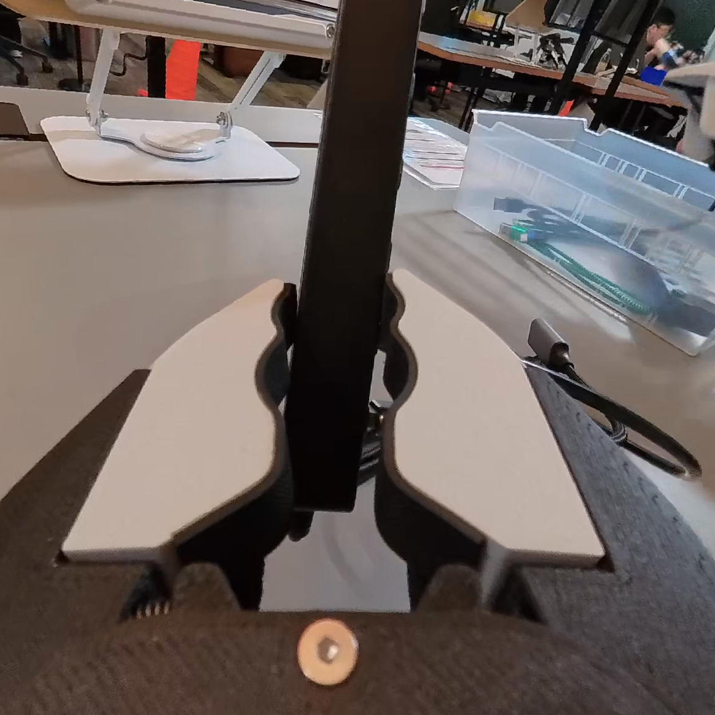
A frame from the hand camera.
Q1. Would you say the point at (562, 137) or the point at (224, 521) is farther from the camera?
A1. the point at (562, 137)

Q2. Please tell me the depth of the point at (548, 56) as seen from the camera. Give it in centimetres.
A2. ~270.8 cm

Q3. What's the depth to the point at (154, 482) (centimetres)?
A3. ~7.3 cm

